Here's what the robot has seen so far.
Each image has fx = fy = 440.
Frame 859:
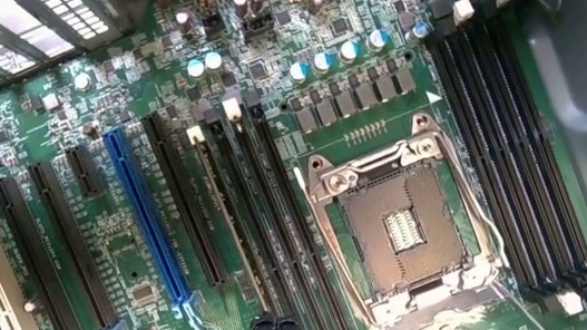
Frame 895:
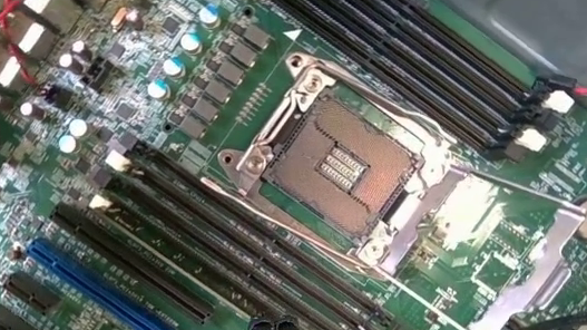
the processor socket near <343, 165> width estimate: 58 millimetres
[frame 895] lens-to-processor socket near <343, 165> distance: 210 millimetres
